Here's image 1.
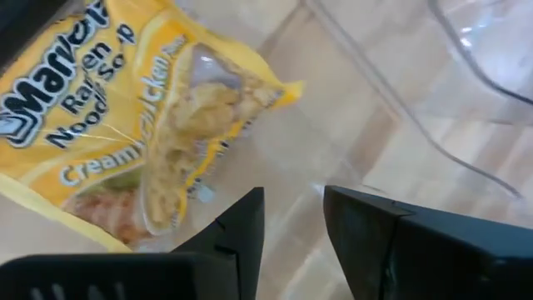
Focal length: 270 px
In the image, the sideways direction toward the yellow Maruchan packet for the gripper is left.
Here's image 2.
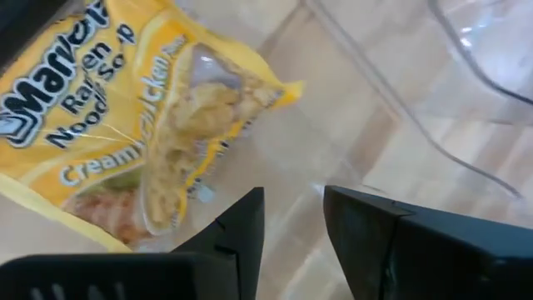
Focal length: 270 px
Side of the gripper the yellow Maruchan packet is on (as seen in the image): left
